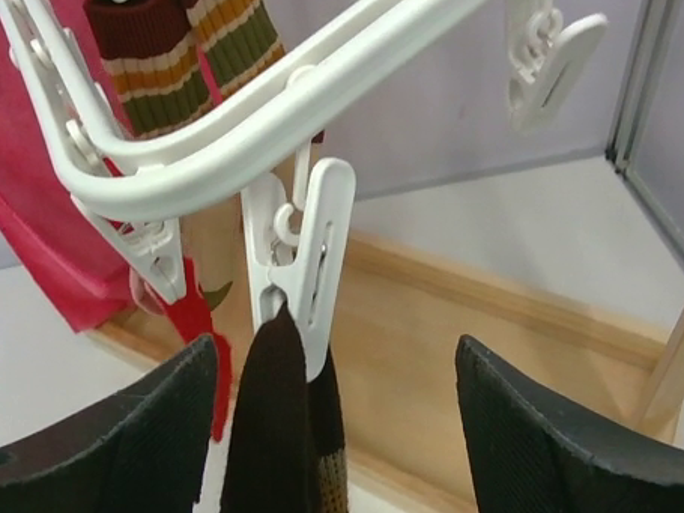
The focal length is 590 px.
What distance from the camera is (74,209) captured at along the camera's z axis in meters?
0.513

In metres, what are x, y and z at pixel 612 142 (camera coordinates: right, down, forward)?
(0.363, -0.153, 0.786)

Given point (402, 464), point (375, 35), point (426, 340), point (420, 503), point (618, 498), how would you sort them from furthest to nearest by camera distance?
1. point (426, 340)
2. point (402, 464)
3. point (420, 503)
4. point (375, 35)
5. point (618, 498)

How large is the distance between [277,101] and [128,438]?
8.8 cm

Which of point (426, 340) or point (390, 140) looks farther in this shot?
point (390, 140)

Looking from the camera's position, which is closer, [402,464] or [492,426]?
[492,426]

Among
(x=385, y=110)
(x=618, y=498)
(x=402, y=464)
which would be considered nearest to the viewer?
(x=618, y=498)

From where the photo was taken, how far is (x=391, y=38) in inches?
5.70

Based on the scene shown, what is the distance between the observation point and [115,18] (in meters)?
0.335

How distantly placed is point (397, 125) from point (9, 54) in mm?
430

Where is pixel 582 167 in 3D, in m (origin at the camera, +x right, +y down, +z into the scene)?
(0.309, -0.114, 0.755)

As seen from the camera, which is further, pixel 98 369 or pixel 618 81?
pixel 618 81

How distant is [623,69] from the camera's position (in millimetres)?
717

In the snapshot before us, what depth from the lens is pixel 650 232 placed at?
2.193 feet

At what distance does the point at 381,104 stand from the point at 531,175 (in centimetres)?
21.9

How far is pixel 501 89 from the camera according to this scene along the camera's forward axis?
712mm

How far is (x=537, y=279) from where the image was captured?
0.645 m

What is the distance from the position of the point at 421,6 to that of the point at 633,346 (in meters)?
0.486

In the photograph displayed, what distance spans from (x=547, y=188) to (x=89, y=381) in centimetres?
58.6

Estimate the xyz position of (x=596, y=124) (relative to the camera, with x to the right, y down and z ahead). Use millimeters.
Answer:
(333, -174, 770)

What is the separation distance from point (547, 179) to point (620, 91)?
0.463 feet

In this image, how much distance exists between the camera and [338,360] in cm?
60.3

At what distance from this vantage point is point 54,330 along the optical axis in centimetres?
68.9
